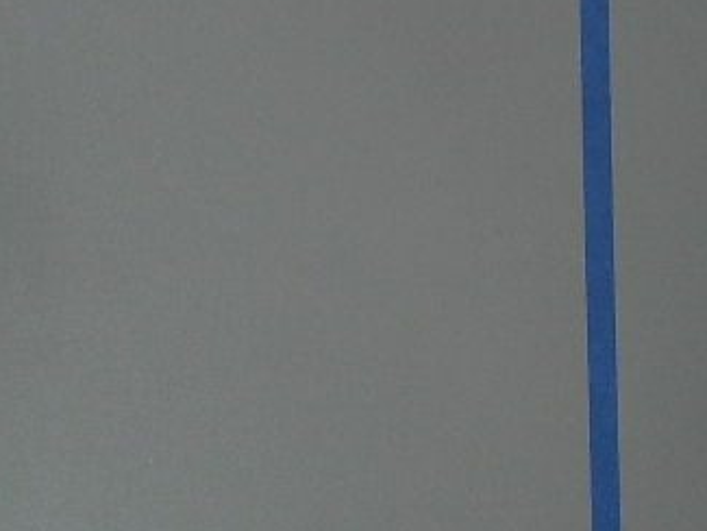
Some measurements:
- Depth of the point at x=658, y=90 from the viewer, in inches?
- Depth: 13.5 in.
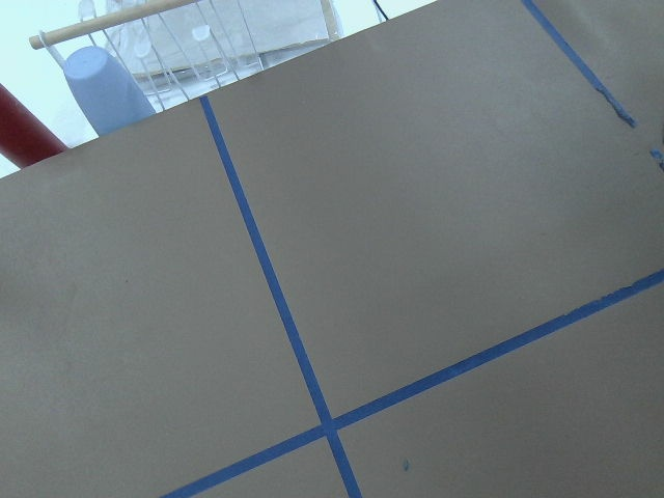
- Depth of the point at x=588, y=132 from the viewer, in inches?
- Depth: 19.8 in.
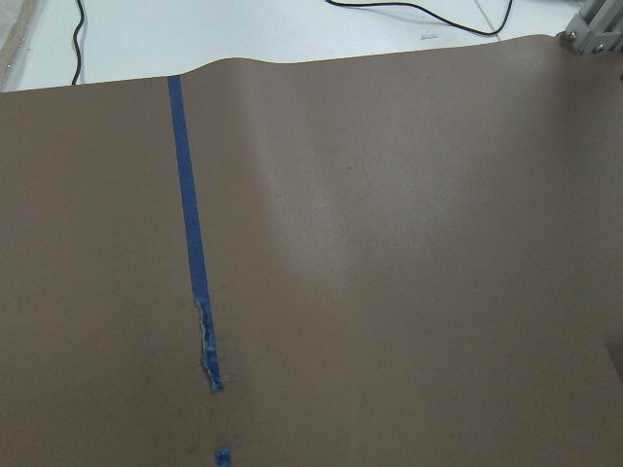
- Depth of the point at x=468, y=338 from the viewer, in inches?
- Depth: 11.4 in.
